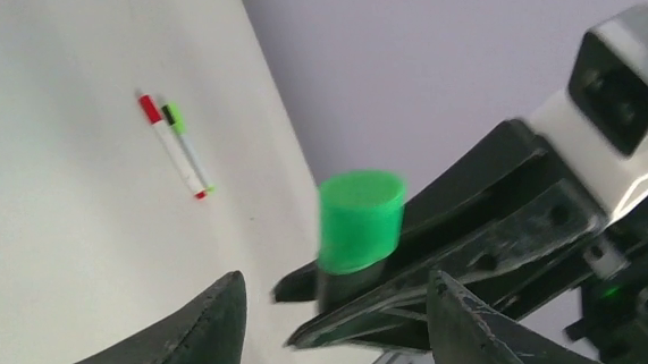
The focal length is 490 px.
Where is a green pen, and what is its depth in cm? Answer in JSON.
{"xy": [174, 118], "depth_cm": 53.5}
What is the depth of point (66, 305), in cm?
38.7
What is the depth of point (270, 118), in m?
0.703
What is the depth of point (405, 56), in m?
0.697
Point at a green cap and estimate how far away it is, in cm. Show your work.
Location: (364, 194)
Opposite edges: (320, 221), (400, 222)
Apparent size = sqrt((400 - 320)^2 + (222 - 221)^2) = 80 px
Actual size: about 2.5 cm
Depth = focal length * actual size / apparent size = 490 * 2.5 / 80 = 15.3 cm
